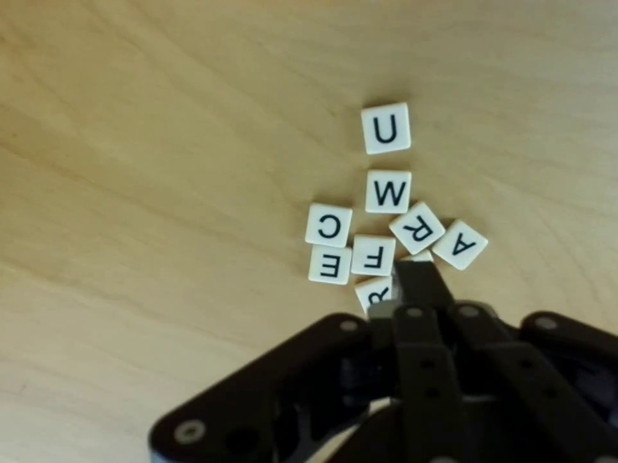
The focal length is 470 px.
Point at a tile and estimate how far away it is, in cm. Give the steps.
Pixel: (461, 245)
Opposite edges: (446, 261), (474, 229)
Size in pixels = √((474 - 446)² + (261 - 229)²) = 43 px
Actual size ≈ 1.9 cm
Distance = focal length × actual size / size in pixels = 470 × 1.9 / 43 = 20.8 cm
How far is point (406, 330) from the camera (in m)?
0.119
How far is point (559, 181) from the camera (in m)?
0.207
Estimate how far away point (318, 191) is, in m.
0.206
